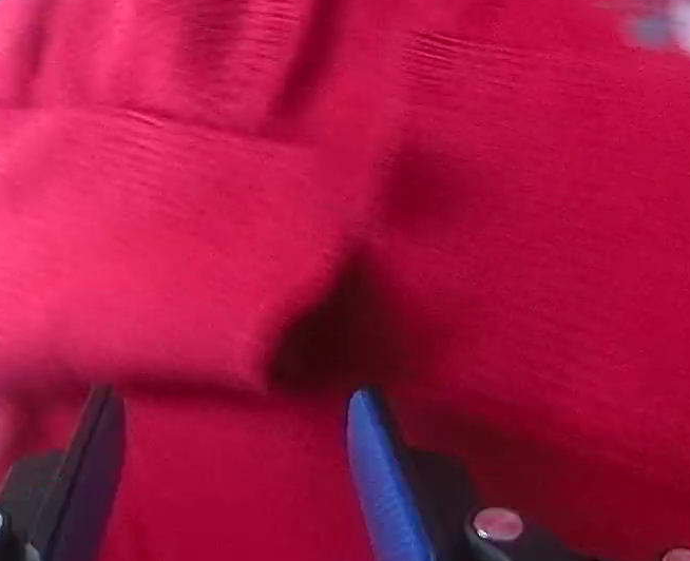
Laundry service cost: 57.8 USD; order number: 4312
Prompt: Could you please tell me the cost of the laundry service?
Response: 57.8 USD

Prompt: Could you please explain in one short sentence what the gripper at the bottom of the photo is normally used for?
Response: It is normally used for grasping and holding objects.

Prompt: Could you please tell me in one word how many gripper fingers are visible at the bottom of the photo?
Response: Two

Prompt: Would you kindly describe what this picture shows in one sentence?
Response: A close-up, slightly blurry view shows folded red knit fabric, with the dark and blue fingers of a gripper at the bottom edge.

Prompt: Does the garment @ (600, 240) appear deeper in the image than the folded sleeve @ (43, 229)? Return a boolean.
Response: false

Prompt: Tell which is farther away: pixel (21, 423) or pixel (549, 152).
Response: pixel (21, 423)

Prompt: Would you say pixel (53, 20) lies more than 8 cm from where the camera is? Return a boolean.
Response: true

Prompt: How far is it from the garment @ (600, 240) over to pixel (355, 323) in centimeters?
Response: 5.4 cm

